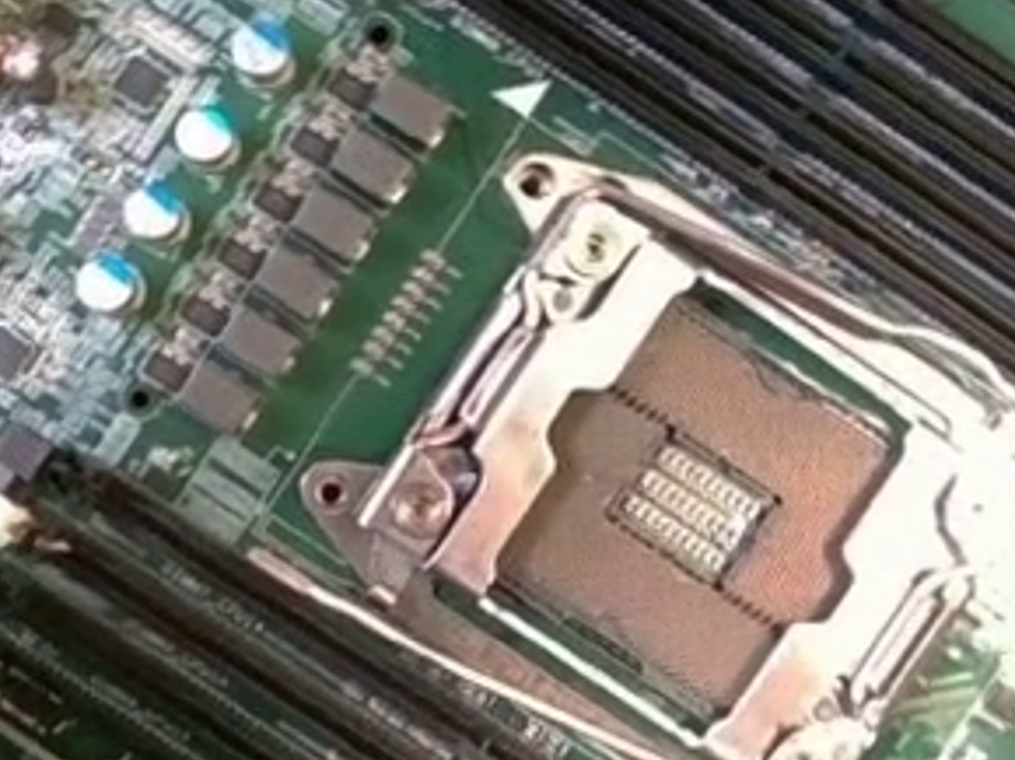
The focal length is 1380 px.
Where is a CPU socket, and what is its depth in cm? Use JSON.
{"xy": [680, 509], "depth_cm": 20.9}
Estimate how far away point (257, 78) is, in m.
0.204
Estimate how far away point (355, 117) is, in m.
0.209
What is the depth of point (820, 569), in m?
0.208
